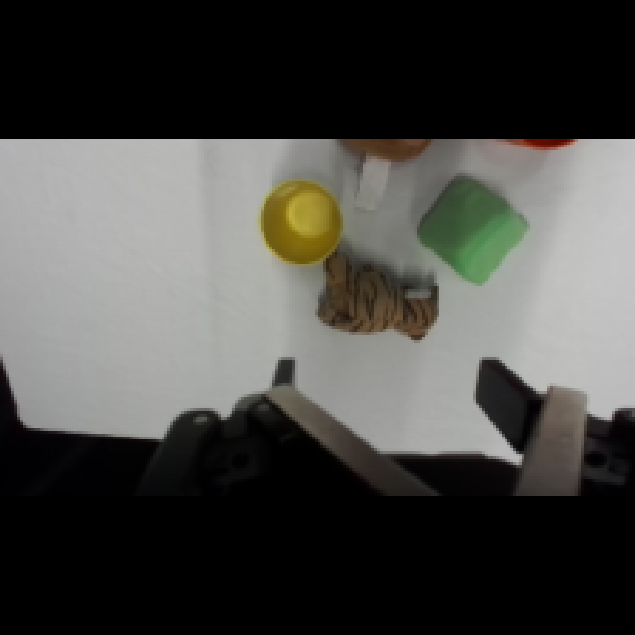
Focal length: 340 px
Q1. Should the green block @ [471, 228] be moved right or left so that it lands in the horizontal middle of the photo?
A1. left

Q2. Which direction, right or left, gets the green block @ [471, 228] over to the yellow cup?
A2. left

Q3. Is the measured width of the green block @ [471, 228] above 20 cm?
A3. No.

